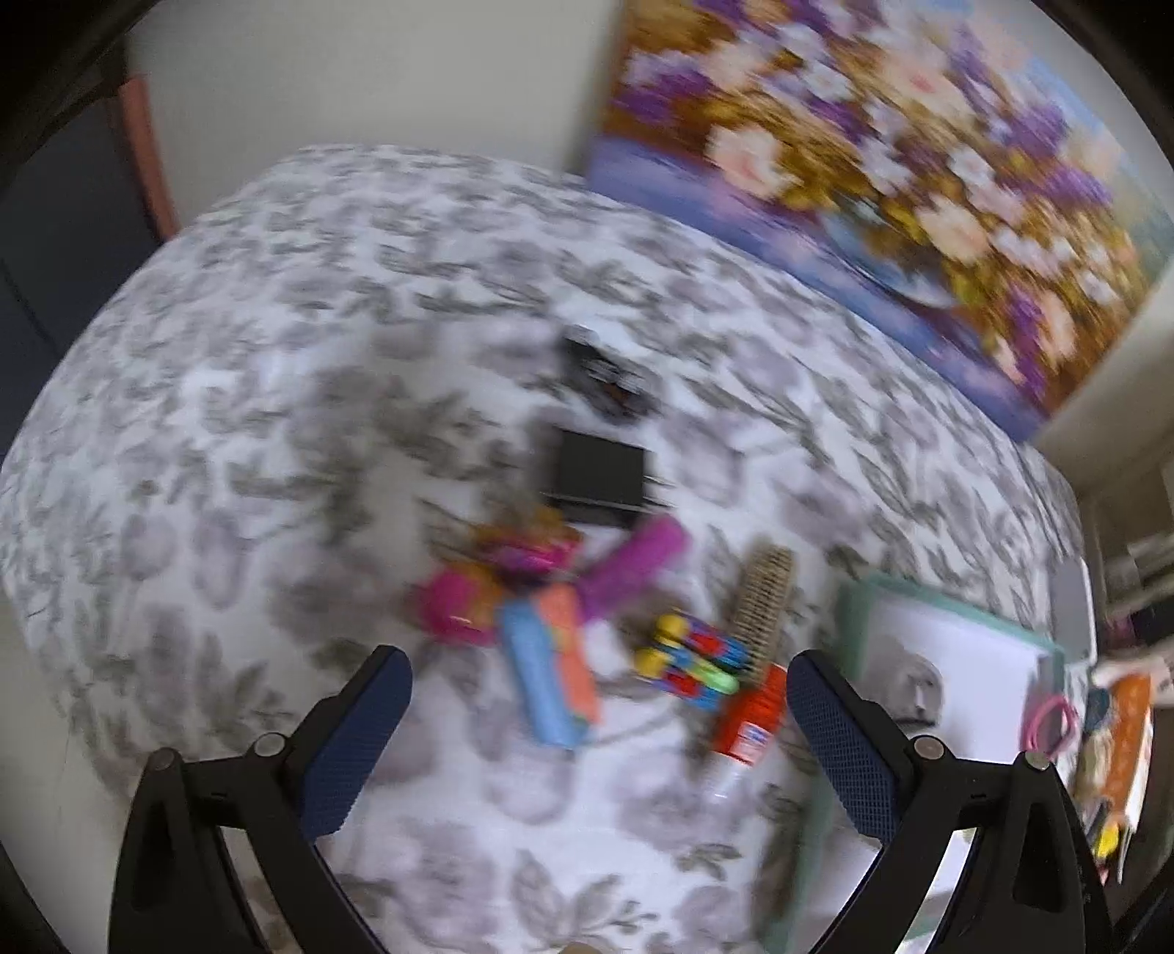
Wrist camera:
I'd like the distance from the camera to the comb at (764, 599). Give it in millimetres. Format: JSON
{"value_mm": 219}
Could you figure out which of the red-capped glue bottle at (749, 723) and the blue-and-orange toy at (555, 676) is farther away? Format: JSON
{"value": "red-capped glue bottle"}
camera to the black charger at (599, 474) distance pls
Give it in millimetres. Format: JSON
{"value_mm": 220}
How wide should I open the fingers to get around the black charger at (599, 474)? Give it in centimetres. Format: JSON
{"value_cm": 5.0}
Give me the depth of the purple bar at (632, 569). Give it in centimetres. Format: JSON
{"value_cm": 22.3}
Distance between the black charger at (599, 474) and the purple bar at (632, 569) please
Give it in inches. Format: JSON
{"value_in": 2.0}
